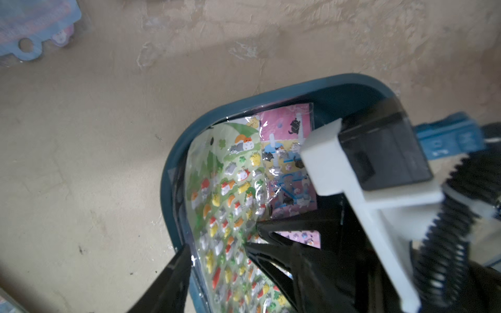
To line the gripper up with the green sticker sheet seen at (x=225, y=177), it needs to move 1.3 centimeters left.
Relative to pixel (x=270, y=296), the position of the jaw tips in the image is higher.
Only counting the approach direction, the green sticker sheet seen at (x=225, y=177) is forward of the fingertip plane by 4.9 centimeters.
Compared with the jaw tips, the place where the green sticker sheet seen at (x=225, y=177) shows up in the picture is higher.
